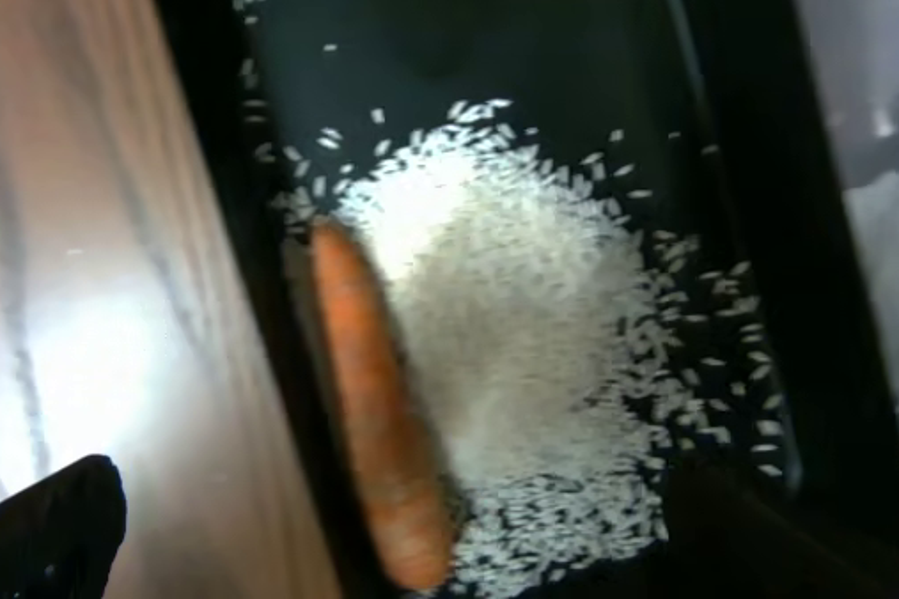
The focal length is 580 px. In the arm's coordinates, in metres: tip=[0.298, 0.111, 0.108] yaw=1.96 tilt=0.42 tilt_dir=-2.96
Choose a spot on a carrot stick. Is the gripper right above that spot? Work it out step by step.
Carrot stick: pixel (382, 440)
Spot straight below the gripper: (360, 371)
Gap right in the image ~ 0.007 m
Gap up in the image ~ -0.022 m
Image right, in the arm's axes = (cos(yaw), sin(yaw)) = (cos(1.96), sin(1.96)) = (-0.379, 0.925)
Image up, in the arm's axes = (-sin(yaw), cos(yaw)) = (-0.925, -0.379)
Move = gap right * image right + gap up * image up = 0.007 * (-0.379, 0.925) + (-0.022) * (-0.925, -0.379) = (0.018, 0.015) m
Target = tip + move = (0.298, 0.111) + (0.018, 0.015) = (0.316, 0.126) m
Distance to move = sqrt(0.018**2 + 0.015**2) = 0.023 m
Lined up (within 0.02 m)? 0.023 >= 0.02, so no
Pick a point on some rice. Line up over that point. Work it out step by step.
Rice: pixel (527, 351)
Spot straight below the gripper: (360, 371)
Gap right in the image ~ 0.062 m
Gap up in the image ~ 0.004 m
Image right, in the arm's axes = (cos(yaw), sin(yaw)) = (cos(1.96), sin(1.96)) = (-0.379, 0.925)
Image up, in the arm's axes = (-sin(yaw), cos(yaw)) = (-0.925, -0.379)
Move = gap right * image right + gap up * image up = 0.062 * (-0.379, 0.925) + 0.004 * (-0.925, -0.379) = (-0.027, 0.056) m
Target = tip + move = (0.298, 0.111) + (-0.027, 0.056) = (0.271, 0.167) m
Distance to move = sqrt((-0.027)**2 + 0.056**2) = 0.062 m
Already lined up (within 0.02 m)? 0.062 >= 0.02, so no
